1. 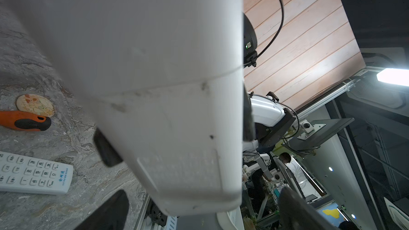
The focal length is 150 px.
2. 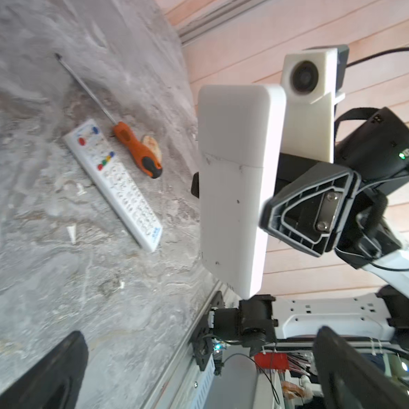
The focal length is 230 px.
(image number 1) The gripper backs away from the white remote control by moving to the right.
